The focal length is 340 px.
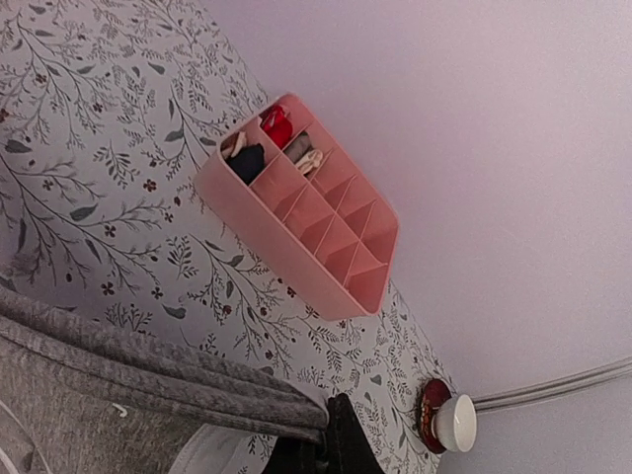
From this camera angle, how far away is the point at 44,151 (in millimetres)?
273

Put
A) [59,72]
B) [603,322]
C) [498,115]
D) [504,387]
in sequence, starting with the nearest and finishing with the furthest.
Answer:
[59,72]
[498,115]
[603,322]
[504,387]

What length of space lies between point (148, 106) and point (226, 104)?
0.479 feet

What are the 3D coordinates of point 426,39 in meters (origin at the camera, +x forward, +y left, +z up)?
(0.441, -0.167, 0.301)

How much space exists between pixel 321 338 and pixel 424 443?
33.0 centimetres

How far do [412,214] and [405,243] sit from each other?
61 mm

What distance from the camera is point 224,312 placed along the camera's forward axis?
37.5 centimetres

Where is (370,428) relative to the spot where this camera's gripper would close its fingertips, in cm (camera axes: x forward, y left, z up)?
(37.2, -8.2, -25.3)

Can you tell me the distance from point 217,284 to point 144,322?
0.10 m

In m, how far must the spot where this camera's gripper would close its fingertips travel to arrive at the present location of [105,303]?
0.28

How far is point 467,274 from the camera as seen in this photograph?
58.7cm

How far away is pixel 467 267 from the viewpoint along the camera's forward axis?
0.58 meters

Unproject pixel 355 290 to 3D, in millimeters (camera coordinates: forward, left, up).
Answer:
(510, -57, -87)

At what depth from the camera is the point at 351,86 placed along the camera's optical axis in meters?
0.53

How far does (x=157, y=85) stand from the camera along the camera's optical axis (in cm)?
42.0

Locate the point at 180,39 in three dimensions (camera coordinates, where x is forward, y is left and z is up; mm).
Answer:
(483, 239, 337)

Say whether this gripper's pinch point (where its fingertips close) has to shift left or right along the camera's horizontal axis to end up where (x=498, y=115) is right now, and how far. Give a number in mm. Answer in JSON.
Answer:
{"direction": "right", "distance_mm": 277}

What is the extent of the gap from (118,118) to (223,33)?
0.35 m

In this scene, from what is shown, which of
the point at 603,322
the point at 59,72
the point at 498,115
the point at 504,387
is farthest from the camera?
the point at 504,387

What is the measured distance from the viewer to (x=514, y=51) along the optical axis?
1.274 ft

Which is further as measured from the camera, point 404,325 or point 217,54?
point 404,325

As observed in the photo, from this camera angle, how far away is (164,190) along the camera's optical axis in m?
0.38

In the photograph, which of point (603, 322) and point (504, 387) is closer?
point (603, 322)

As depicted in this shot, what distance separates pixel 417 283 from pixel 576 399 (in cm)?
46.5

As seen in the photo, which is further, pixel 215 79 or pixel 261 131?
pixel 215 79

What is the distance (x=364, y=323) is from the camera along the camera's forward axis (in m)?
0.55

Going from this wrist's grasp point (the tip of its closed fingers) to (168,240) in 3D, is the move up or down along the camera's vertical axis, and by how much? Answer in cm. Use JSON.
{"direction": "up", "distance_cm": 4.5}
